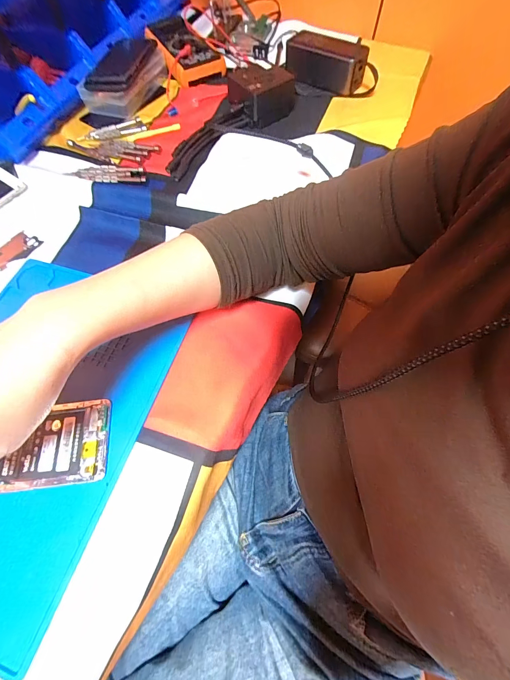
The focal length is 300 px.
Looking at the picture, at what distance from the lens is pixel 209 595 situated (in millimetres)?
372

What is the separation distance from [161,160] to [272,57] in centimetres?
35.6

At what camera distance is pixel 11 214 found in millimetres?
402

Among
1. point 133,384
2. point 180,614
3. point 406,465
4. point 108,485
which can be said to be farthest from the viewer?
point 180,614

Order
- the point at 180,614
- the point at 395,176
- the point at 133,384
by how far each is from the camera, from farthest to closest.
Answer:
the point at 180,614 > the point at 133,384 > the point at 395,176

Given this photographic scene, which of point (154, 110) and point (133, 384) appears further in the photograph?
point (154, 110)

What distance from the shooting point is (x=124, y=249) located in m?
0.374

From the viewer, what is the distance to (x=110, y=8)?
52.0 centimetres

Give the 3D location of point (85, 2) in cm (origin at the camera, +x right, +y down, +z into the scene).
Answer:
(-27.8, -55.5, 49.1)

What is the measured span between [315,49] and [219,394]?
21.97 inches

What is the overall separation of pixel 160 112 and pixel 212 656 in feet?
2.454

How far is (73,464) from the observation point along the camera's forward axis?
0.261 metres

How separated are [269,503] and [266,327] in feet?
0.664

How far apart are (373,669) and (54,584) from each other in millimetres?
324

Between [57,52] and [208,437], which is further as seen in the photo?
[57,52]

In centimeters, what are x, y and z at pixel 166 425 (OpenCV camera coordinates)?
(-8.2, 8.0, 27.9)

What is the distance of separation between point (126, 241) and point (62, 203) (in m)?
0.120

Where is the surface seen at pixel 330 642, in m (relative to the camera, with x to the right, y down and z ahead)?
(0.078, 0.313, 0.310)

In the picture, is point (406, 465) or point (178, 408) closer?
point (406, 465)

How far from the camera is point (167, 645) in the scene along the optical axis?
14.55 inches

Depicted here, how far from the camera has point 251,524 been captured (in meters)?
0.354

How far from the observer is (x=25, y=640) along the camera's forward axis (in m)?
0.215

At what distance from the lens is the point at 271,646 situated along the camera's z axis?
0.324 m
